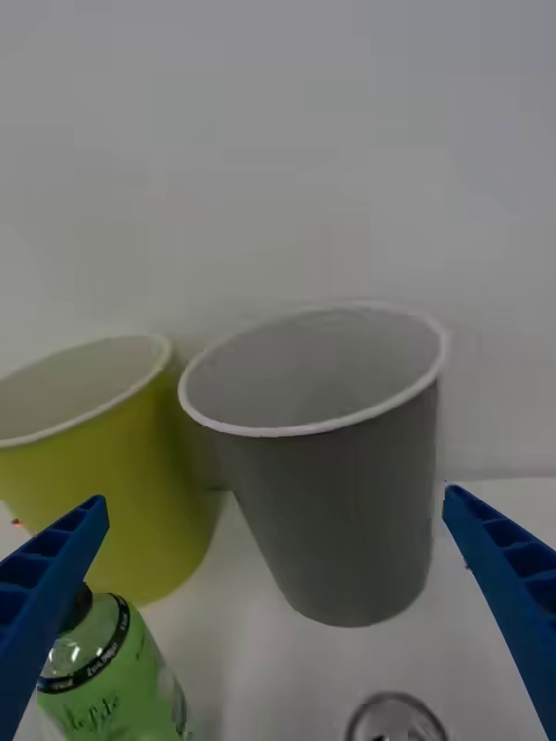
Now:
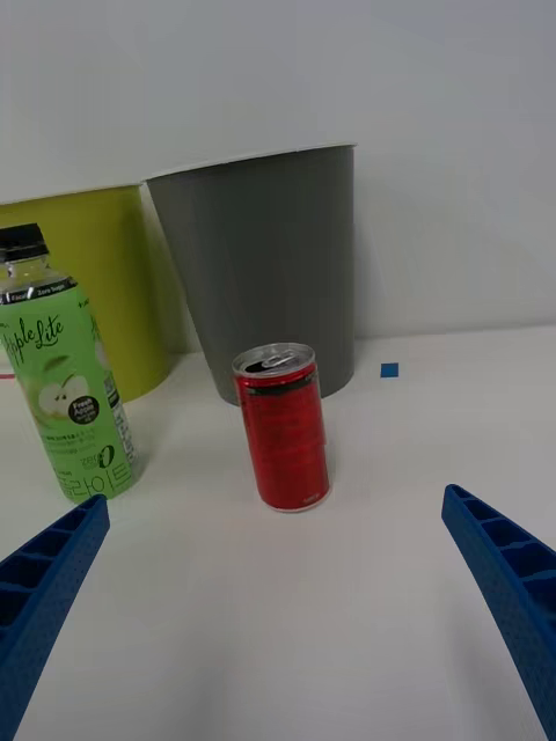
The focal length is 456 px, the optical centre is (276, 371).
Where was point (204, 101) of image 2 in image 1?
[238, 250]
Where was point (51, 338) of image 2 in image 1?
[107, 717]
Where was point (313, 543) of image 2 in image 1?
out of view
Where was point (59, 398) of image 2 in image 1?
out of view
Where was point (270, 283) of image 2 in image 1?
[349, 528]
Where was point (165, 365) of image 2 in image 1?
[208, 529]
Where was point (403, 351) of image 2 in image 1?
hidden
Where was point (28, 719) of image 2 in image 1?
out of view
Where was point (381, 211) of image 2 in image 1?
[452, 361]
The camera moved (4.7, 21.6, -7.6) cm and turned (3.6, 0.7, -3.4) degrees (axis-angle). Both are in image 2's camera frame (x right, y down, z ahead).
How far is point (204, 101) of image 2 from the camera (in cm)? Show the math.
Match in image 1: (238, 250)
Lens distortion: small
Corrected for the turn = (238, 250) rotated by (-3.6, -0.7, 3.4) degrees = (239, 278)
Shift in y = 278 - 101 = 177 px
Pixels from centre = 278 - 371 = -93 px
Depth = (focal length · move down - pixels from centre · move ahead) / shift = (456 · 21.6 - (-93) · (-7.6)) / 177 = (9849.6 - 706.8) / 177 = 9142.8 / 177 = 51.7 cm
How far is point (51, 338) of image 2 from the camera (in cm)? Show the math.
Match in image 1: (107, 717)
Lens distortion: small
Corrected for the turn = (107, 717) rotated by (-3.6, -0.7, 3.4) degrees = (69, 755)
Shift in y = 755 - 338 = 417 px
Pixels from centre = 755 - 371 = 384 px
Depth = (focal length · move down - pixels from centre · move ahead) / shift = (456 · 21.6 - 384 · (-7.6)) / 417 = (9849.6 - (-2918.4)) / 417 = 12768 / 417 = 30.6 cm
